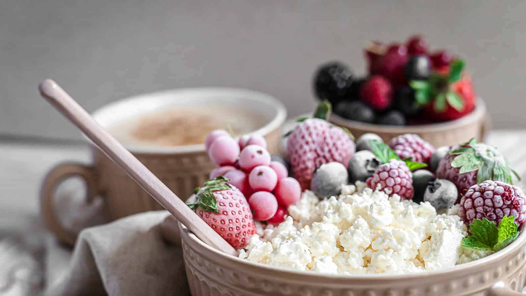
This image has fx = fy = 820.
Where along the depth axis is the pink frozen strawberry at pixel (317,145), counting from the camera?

33.5 cm

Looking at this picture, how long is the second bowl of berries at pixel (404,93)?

9.4 cm

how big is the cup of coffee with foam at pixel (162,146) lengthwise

13.5 cm

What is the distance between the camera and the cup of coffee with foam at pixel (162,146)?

42.6 cm

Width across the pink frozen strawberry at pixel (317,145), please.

2.6 cm

